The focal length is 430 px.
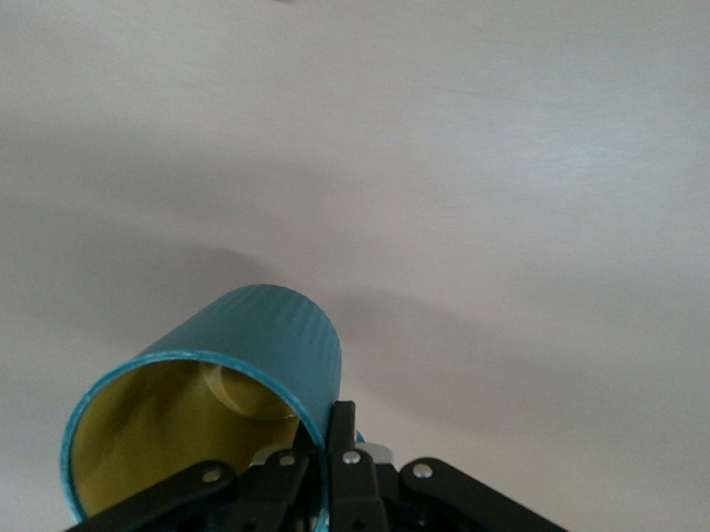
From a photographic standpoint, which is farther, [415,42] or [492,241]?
[492,241]

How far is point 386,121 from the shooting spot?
26.8 centimetres

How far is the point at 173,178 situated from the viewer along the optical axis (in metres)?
0.283

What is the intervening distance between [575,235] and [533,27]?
0.427 ft

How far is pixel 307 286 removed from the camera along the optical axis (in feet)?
0.971

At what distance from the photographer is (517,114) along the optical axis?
0.263 metres

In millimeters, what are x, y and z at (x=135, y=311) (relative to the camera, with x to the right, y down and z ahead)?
(-159, 32, 306)

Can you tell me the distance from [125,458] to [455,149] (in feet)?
0.774

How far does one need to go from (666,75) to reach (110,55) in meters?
0.340

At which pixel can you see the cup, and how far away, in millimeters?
[239, 367], 126 millimeters

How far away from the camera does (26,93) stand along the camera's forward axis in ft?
0.898

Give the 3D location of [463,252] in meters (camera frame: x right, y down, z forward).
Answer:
(0.070, -0.010, 0.285)

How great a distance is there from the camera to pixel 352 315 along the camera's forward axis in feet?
0.981

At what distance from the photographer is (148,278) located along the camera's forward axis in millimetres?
300

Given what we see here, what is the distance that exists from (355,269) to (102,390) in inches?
6.95

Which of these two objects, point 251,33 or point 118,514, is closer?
point 118,514

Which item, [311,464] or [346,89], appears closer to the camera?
[311,464]

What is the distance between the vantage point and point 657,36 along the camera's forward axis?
24.9cm
